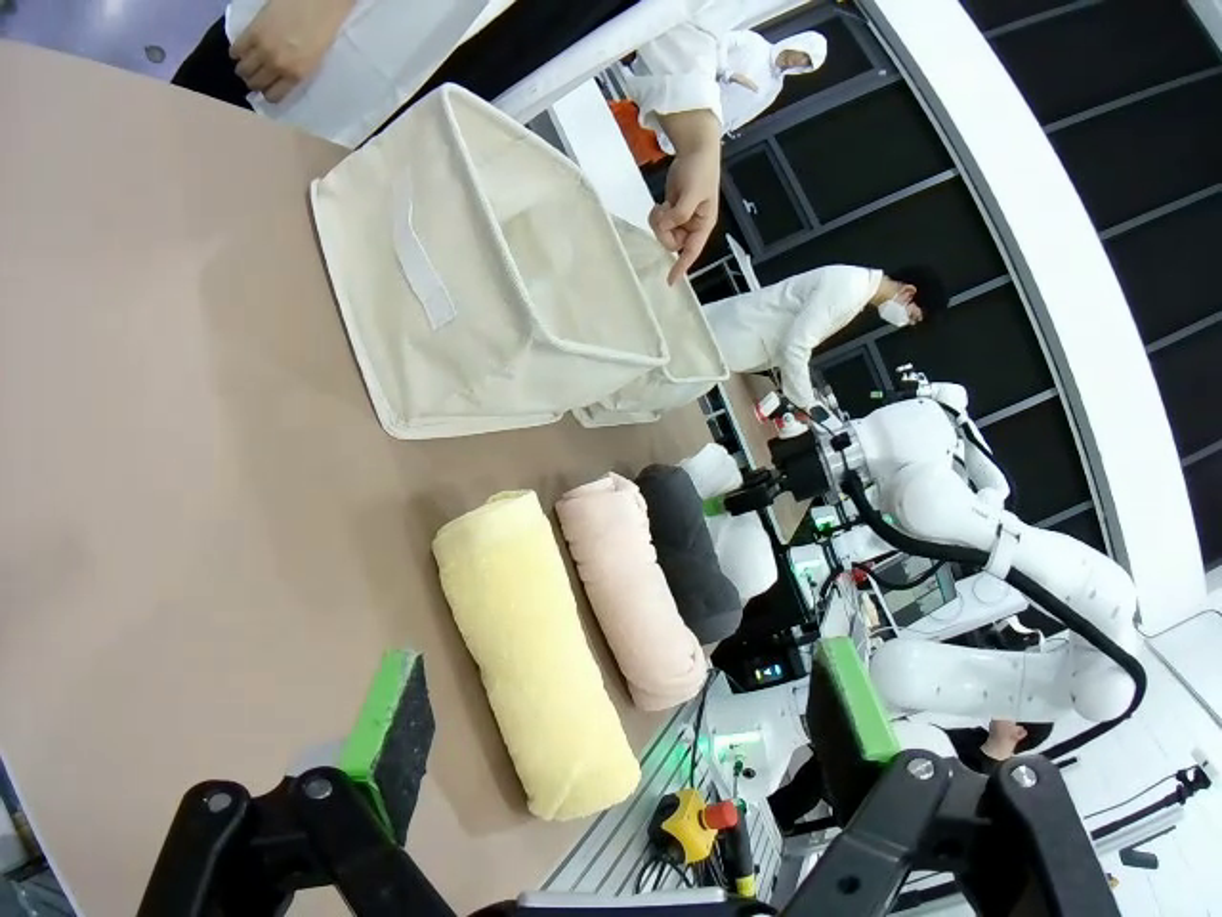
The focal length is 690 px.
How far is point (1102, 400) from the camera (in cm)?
373.3
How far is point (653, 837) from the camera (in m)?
0.81
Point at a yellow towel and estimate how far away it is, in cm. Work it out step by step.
Pixel: (535, 648)
Edges: (482, 677), (588, 638)
Size in pixels = √((588 - 482)² + (677 - 638)²) = 113 px
Real size ≈ 7.5 cm
Depth = focal length × real size / size in pixels = 690 × 7.5 / 113 = 45.8 cm
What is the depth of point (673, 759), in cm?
95.0
